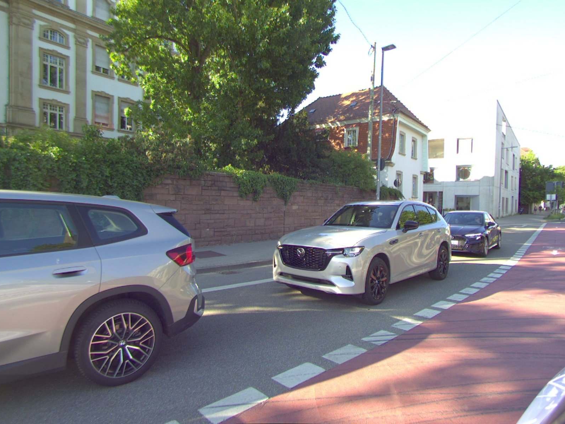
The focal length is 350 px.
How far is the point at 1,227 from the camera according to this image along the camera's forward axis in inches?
126

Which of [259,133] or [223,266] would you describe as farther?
[259,133]

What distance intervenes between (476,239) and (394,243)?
253 inches

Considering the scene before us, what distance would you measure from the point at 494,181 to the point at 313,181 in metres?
34.6

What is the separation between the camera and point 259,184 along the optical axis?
13038 mm

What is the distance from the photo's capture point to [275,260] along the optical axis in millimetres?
6362

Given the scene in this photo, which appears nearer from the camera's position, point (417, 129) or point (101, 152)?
point (101, 152)

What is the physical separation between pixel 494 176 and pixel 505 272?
38847 millimetres

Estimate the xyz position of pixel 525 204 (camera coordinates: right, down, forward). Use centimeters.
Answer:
(4707, -143, 6836)

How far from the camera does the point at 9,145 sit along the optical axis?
833 cm

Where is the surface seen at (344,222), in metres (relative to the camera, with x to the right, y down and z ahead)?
(1.20, 0.19, 6.73)

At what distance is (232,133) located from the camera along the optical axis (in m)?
15.0

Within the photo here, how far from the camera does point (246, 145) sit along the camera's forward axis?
15.5 meters

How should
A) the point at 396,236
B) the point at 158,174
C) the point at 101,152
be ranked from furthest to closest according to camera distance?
the point at 158,174
the point at 101,152
the point at 396,236

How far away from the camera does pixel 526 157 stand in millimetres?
66081

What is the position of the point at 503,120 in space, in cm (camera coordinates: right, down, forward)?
(2749, -1100, 4386)

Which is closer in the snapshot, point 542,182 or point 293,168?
point 293,168

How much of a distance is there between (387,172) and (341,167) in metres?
7.08

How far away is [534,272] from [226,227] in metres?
8.84

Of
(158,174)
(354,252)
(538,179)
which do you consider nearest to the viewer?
(354,252)

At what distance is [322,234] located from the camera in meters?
5.79

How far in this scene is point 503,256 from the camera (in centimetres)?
1078

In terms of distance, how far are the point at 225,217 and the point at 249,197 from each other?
1316 millimetres
